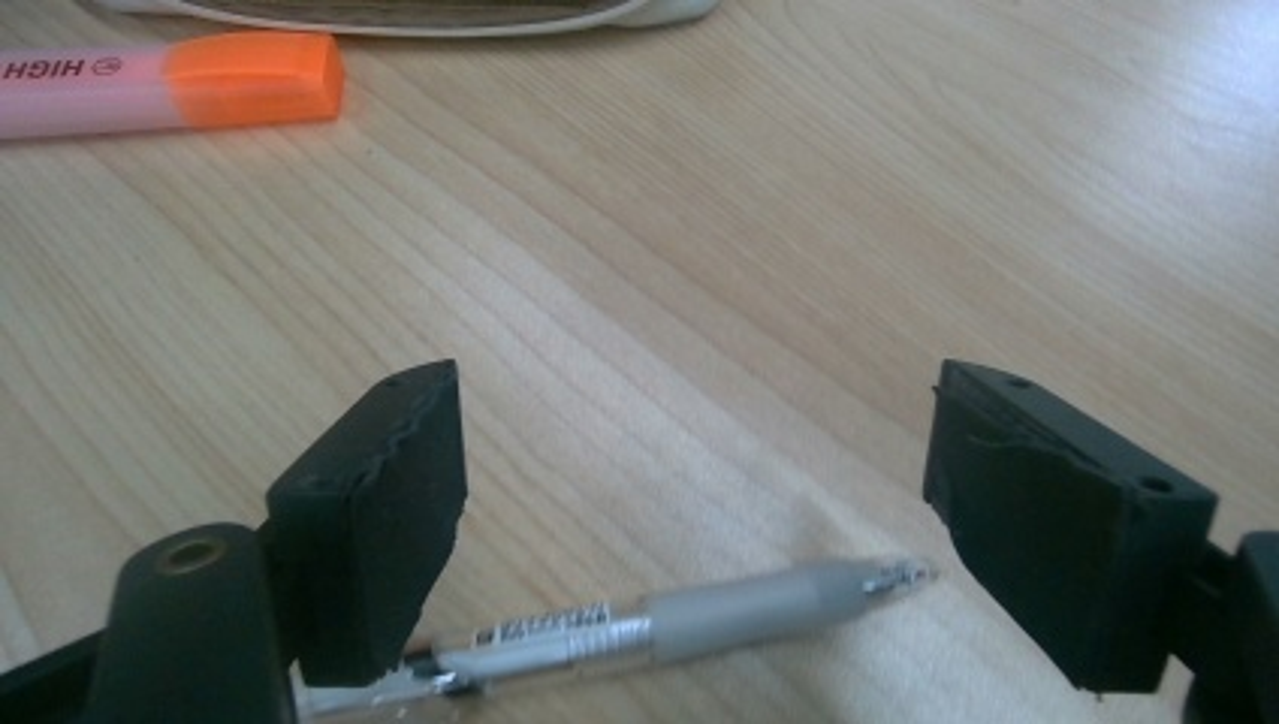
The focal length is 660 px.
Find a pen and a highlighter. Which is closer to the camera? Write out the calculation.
Pen: pixel (665, 622), depth: about 11.4 cm
Highlighter: pixel (167, 82), depth: about 16.9 cm
Comparison: 11.4 < 16.9
Closer to the camera: pen
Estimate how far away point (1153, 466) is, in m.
0.065
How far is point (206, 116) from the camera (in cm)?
17.3
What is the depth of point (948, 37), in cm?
19.9
